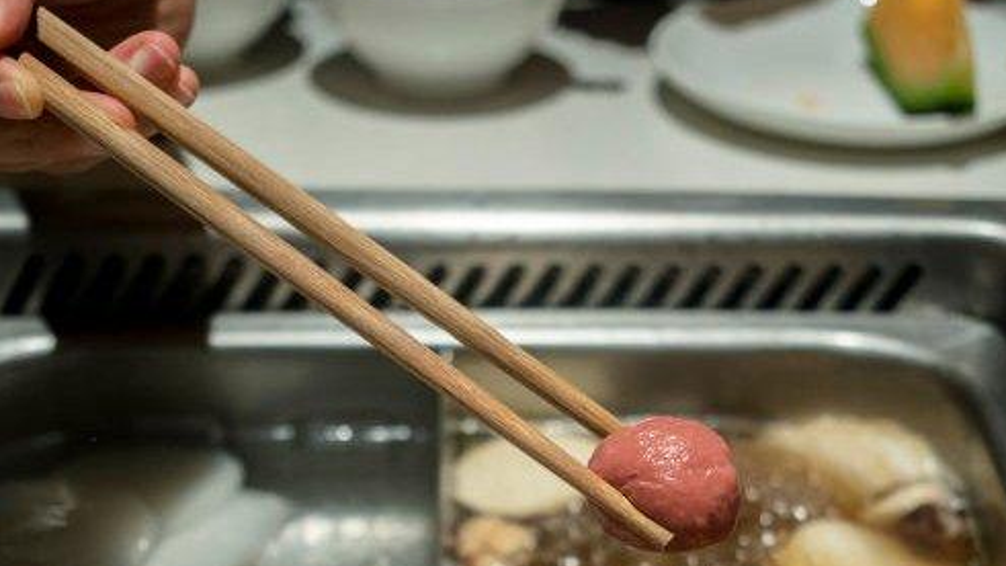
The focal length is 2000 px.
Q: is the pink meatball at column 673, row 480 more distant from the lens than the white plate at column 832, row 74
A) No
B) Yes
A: A
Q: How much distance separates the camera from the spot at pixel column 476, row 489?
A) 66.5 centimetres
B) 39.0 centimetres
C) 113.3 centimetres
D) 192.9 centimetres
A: A
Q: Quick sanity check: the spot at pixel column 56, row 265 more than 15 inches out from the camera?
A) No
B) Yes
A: B
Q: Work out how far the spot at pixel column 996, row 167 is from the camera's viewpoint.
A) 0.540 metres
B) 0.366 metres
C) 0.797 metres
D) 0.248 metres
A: C
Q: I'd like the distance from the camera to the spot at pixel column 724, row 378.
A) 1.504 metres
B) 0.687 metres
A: B
